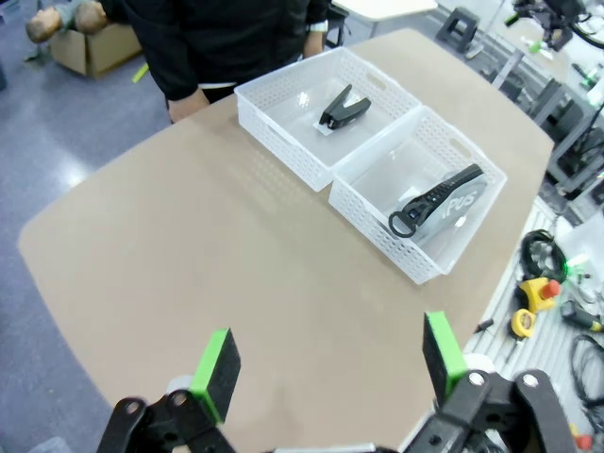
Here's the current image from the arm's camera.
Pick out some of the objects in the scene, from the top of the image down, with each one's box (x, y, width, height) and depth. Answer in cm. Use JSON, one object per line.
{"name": "black stool", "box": [436, 7, 43, 46], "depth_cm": 285.1}
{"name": "cardboard box", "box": [50, 24, 92, 53], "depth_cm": 164.5}
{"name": "white plastic basket", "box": [235, 48, 185, 144], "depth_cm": 61.5}
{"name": "black handheld tool", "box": [319, 84, 53, 46], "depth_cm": 60.0}
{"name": "white plastic basket", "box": [329, 107, 178, 177], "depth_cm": 64.9}
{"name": "black handheld tool", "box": [389, 164, 98, 77], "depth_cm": 49.4}
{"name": "black cable coil", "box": [520, 229, 47, 54], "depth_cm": 72.8}
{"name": "black handheld tool", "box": [561, 300, 42, 32], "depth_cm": 66.5}
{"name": "yellow tape measure", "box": [511, 309, 25, 30], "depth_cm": 62.4}

